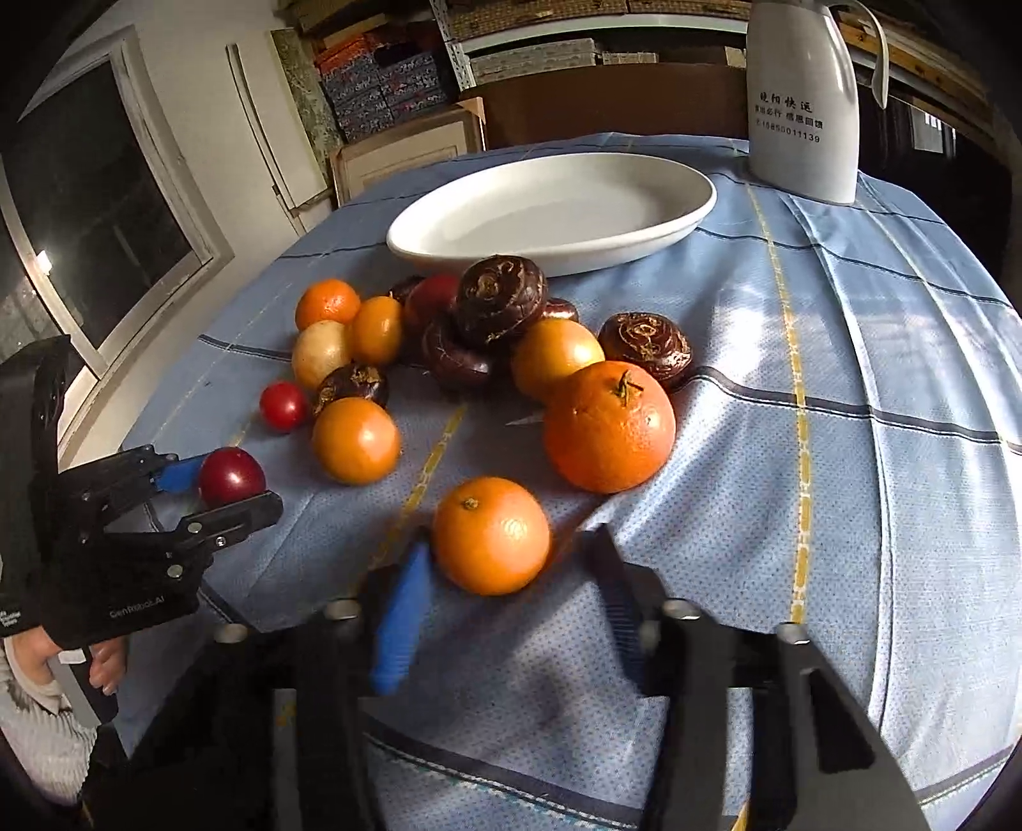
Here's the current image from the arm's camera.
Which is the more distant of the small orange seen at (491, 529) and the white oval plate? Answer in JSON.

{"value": "white oval plate"}

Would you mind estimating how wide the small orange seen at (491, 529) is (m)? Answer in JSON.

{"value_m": 0.035}

